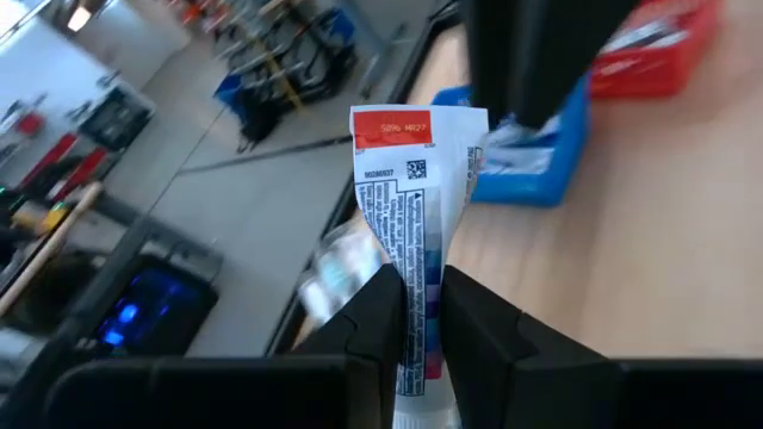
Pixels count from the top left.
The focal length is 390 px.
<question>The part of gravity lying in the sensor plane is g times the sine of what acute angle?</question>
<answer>Around 54 degrees.</answer>
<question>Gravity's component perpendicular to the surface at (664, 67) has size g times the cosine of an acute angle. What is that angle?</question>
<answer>Around 81 degrees.</answer>
